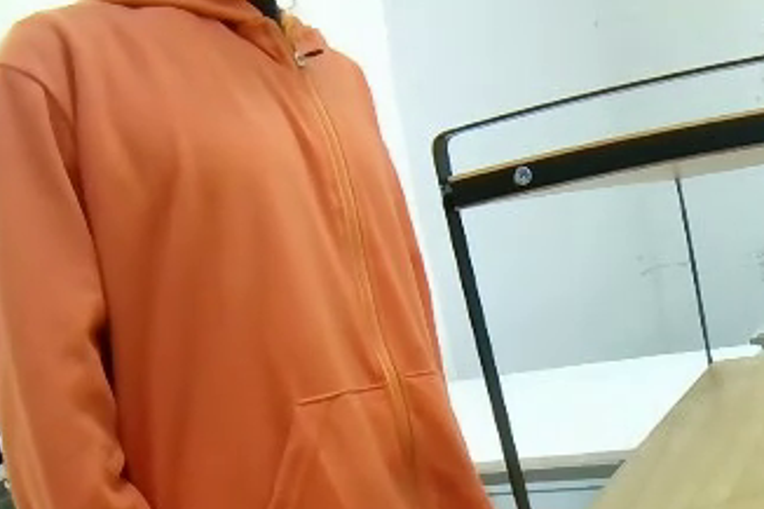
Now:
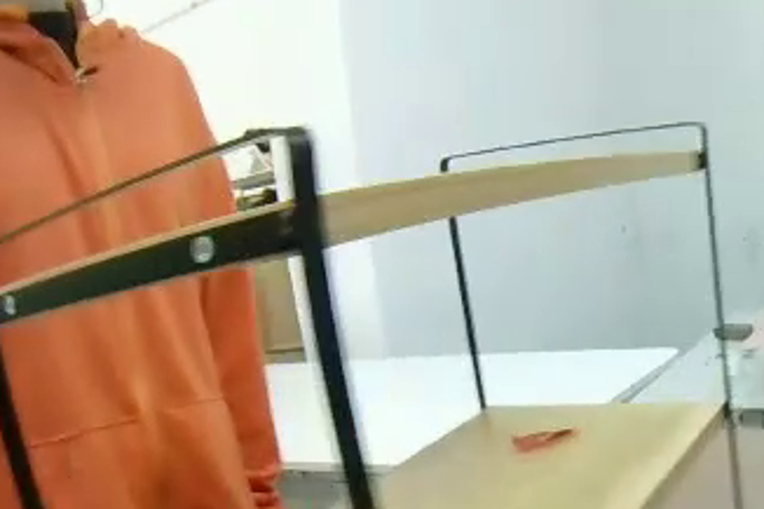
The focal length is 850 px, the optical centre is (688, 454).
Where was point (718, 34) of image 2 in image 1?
[717, 61]
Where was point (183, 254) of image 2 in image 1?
out of view
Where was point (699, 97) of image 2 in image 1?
hidden
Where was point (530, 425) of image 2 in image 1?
out of view
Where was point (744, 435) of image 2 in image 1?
out of view
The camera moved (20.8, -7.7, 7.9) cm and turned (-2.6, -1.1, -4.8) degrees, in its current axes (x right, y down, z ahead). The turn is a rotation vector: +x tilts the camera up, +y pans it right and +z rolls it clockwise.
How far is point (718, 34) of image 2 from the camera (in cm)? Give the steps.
Match in image 1: (717, 61)
Lens distortion: too large to triangulate
Depth ≈ 314.8 cm
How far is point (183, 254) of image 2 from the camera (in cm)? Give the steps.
Match in image 1: out of view, so can't triangulate
Depth ≈ 21.0 cm
